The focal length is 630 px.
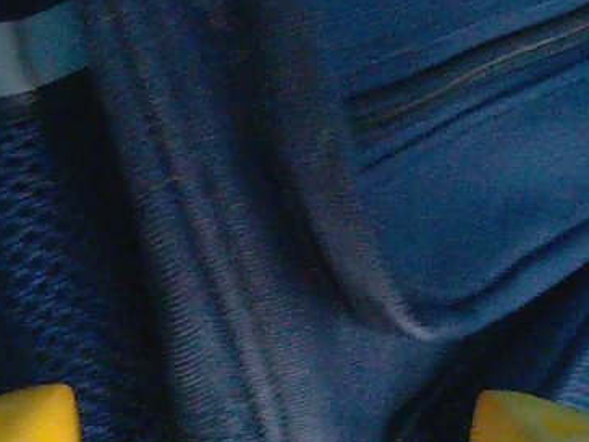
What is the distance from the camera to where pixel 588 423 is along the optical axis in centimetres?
8.1

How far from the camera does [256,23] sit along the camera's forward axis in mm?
91

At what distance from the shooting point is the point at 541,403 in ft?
0.284

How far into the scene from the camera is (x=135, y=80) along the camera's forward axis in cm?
8.4

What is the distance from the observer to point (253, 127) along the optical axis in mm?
95

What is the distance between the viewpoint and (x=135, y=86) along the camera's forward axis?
0.084 metres

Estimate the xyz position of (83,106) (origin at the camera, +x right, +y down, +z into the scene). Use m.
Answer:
(-0.033, -0.018, 0.095)

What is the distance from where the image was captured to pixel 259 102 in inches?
3.69

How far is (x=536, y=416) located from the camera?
3.22 inches

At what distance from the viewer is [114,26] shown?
3.25 inches
